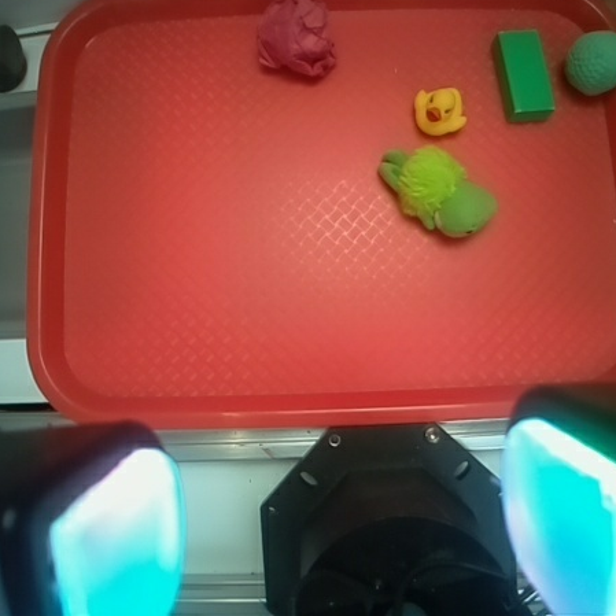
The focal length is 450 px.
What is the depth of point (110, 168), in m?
0.306
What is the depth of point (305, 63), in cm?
30.1
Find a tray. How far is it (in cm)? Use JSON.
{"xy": [205, 302], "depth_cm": 29.8}
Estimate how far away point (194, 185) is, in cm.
30.5
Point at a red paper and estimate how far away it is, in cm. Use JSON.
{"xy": [297, 34], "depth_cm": 29.7}
